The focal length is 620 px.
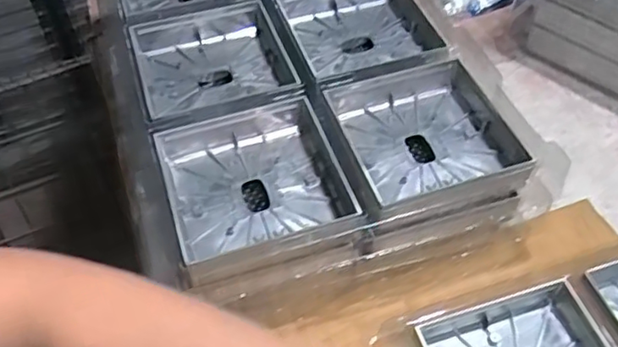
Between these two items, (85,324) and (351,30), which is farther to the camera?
(351,30)

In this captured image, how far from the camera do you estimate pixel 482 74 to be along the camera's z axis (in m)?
0.573

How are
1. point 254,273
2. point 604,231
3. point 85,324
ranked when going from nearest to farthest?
point 85,324
point 254,273
point 604,231

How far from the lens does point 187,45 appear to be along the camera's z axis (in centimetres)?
63.8

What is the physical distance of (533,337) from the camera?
19.89 inches

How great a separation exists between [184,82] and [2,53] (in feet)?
2.418

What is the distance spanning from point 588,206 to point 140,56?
1.540ft

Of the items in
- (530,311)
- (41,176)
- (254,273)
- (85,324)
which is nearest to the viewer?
(85,324)

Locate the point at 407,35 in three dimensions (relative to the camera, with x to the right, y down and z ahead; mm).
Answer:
(103, -144, 649)

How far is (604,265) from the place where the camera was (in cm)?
51.4

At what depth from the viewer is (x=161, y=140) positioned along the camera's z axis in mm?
517

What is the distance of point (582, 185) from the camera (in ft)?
2.058

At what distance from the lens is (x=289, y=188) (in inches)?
20.11

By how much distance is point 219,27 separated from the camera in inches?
25.03

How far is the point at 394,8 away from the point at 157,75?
0.272 m

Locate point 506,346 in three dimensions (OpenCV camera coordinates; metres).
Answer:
(0.159, 0.139, 0.497)

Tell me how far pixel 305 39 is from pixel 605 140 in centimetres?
34.1

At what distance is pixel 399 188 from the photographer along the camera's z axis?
1.698 feet

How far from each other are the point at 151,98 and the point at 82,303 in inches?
12.77

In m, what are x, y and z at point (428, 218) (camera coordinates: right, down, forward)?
(0.097, 0.036, 0.499)

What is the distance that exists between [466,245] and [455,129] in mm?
105

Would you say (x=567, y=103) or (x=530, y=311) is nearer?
(x=530, y=311)

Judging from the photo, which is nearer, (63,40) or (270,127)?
(270,127)
